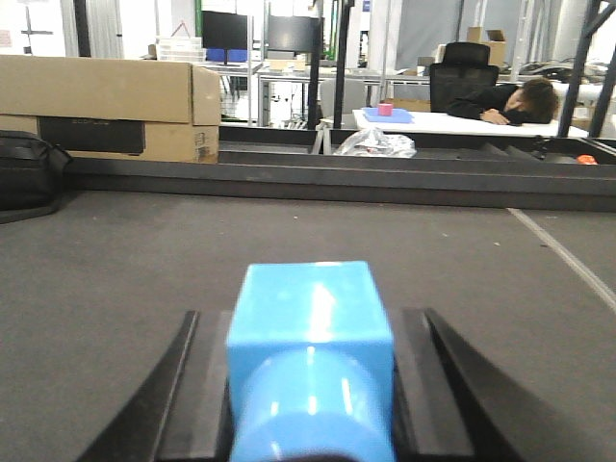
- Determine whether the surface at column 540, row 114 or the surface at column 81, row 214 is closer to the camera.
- The surface at column 81, row 214
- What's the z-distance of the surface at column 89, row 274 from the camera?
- 0.725 meters
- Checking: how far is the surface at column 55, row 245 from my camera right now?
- 0.810 meters
